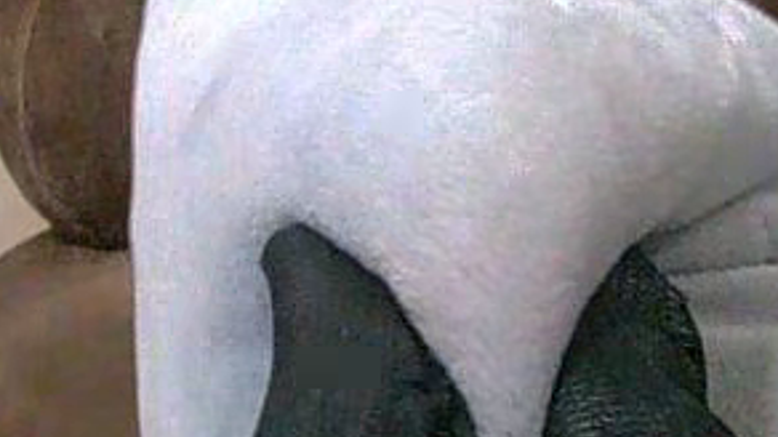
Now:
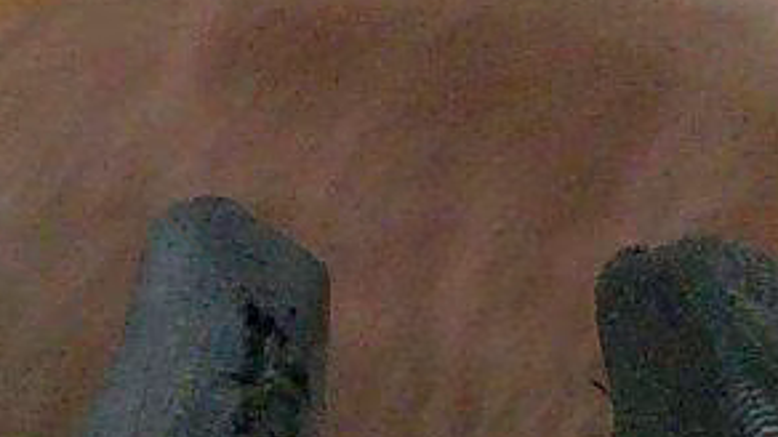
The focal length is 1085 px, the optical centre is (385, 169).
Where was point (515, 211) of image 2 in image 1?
out of view
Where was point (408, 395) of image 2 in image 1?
hidden
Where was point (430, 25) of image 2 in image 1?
out of view
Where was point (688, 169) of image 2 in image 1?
out of view
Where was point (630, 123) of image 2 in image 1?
out of view
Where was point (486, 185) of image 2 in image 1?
out of view
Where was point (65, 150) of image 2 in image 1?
out of view
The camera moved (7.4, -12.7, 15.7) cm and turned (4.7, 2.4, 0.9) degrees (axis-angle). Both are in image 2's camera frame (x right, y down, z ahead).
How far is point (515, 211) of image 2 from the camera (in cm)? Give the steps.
Same point in image 1: out of view, so can't triangulate
Depth by eye ≈ 51.9 cm
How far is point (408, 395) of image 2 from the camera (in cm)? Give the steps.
Same point in image 1: hidden, so can't triangulate
Depth by eye ≈ 56.0 cm
